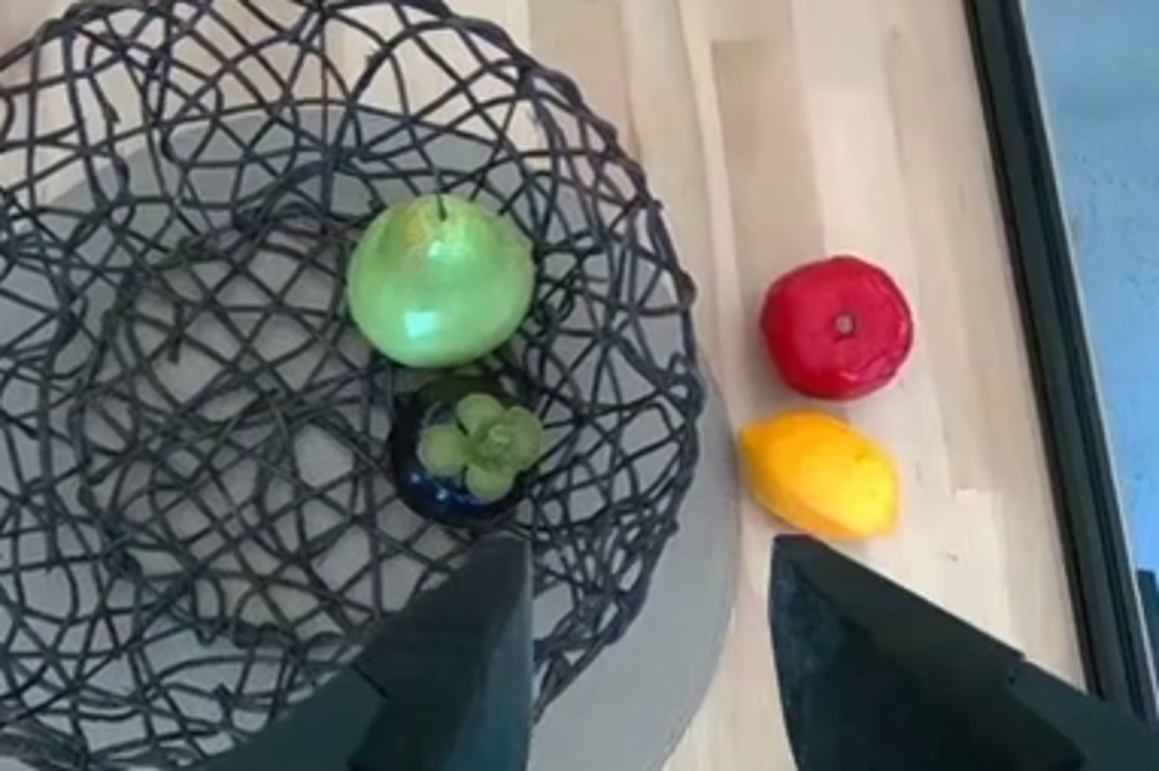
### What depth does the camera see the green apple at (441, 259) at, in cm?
38.0 cm

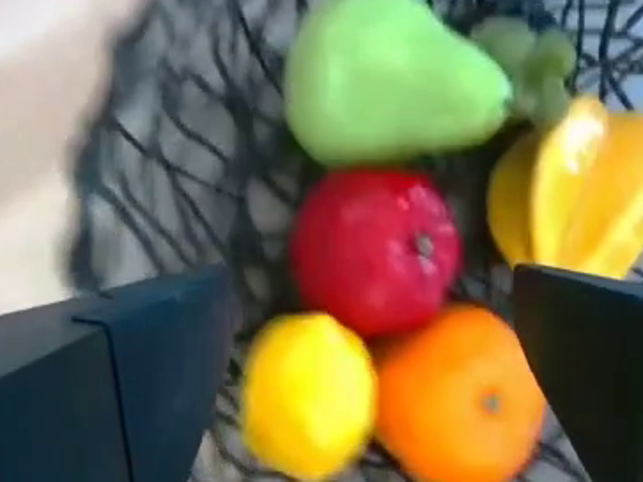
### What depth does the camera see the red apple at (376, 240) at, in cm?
21.7 cm

